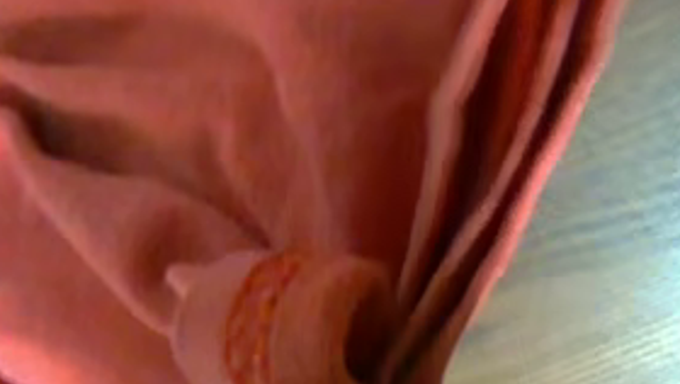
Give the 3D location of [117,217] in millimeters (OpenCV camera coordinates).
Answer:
(-56, 6, 202)

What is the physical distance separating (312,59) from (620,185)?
0.340 feet

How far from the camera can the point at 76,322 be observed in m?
0.215

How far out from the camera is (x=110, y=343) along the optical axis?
0.700 ft

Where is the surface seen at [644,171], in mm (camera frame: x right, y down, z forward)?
(89, -6, 227)

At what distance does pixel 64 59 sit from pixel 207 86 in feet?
0.142

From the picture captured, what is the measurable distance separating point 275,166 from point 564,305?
0.103 m

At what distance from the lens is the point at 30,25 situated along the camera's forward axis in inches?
8.33

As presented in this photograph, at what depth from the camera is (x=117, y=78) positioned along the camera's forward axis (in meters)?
0.204

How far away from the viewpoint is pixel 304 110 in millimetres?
188

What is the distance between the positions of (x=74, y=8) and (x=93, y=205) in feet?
0.172

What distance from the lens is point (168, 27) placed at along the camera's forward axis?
0.655 feet

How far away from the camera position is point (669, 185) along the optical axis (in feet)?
0.747

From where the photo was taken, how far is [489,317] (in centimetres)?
24.5

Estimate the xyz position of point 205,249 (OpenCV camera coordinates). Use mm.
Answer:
(-34, 14, 205)

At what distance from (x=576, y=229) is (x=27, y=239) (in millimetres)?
156

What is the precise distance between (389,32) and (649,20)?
84 millimetres

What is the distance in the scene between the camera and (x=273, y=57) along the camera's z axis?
7.38 inches
